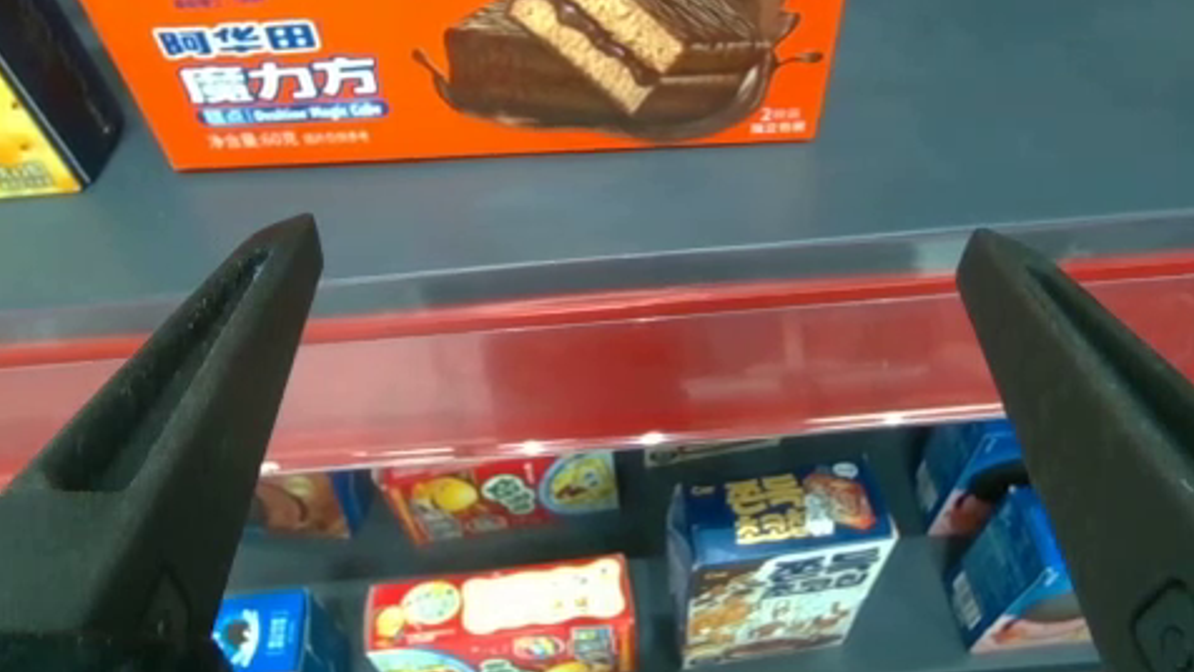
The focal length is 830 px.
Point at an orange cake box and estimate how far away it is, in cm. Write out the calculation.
Position in the image: (528, 625)
Endpoints: (364, 645), (633, 613)
Apparent span = √((633 − 364)² + (645 − 613)²) = 271 px
True span ≈ 14.0 cm
Depth = focal length × true span ÷ apparent span = 830 × 14.0 ÷ 271 = 42.9 cm
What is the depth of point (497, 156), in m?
0.210
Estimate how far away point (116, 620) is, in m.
0.070
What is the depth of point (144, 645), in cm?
7.4
